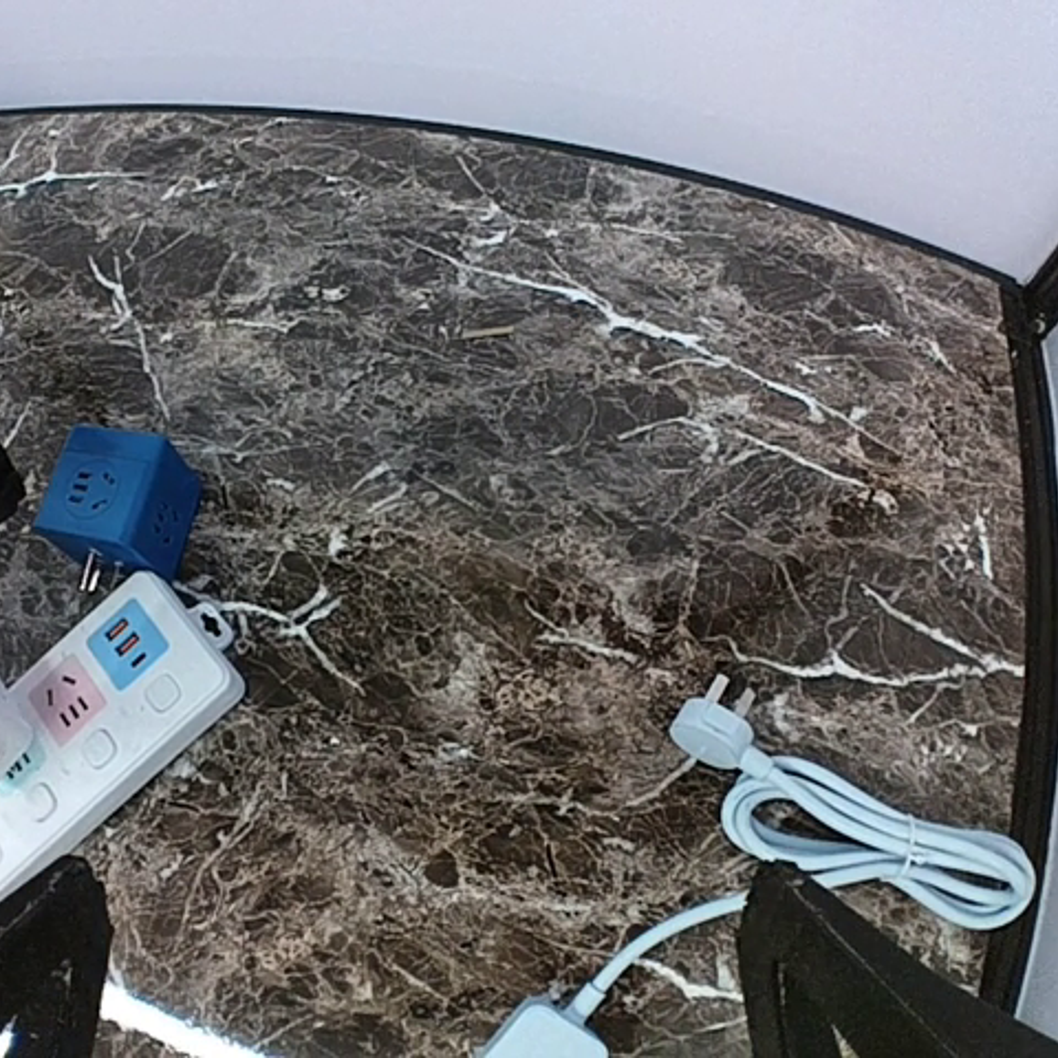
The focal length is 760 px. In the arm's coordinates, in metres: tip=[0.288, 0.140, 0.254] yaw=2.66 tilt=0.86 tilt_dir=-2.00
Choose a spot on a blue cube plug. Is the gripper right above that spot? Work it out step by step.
Blue cube plug: pixel (124, 494)
Spot straight below the gripper: (460, 864)
Offset right in the image ≈ -0.153 m
Offset up in the image ≈ 0.161 m
Image right, in the arm's axes = (cos(yaw), sin(yaw)) = (cos(2.66), sin(2.66)) = (-0.886, 0.463)
Image up, in the arm's axes = (-sin(yaw), cos(yaw)) = (-0.463, -0.886)
Move = offset right · image right + offset up · image up = -0.153 · (-0.886, 0.463) + 0.161 · (-0.463, -0.886) = (0.061, -0.213) m
Target = tip + move = (0.288, 0.140) + (0.061, -0.213) = (0.349, -0.073) m
Length of the move = √(0.061² + (-0.213)²) = 0.222 m
Lined up (within 0.02 m)? 0.222 ≥ 0.02, so no
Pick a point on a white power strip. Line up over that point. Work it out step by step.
White power strip: pixel (133, 684)
Spot straight below the gripper: (460, 864)
Offset right in the image ≈ -0.151 m
Offset up in the image ≈ 0.077 m
Image right, in the arm's axes = (cos(yaw), sin(yaw)) = (cos(2.66), sin(2.66)) = (-0.886, 0.463)
Image up, in the arm's axes = (-sin(yaw), cos(yaw)) = (-0.463, -0.886)
Move = offset right · image right + offset up · image up = -0.151 · (-0.886, 0.463) + 0.077 · (-0.463, -0.886) = (0.098, -0.138) m
Target = tip + move = (0.288, 0.140) + (0.098, -0.138) = (0.386, 0.002) m
Length of the move = √(0.098² + (-0.138)²) = 0.169 m
Lined up to begin with (within 0.02 m)? 0.169 ≥ 0.02, so no
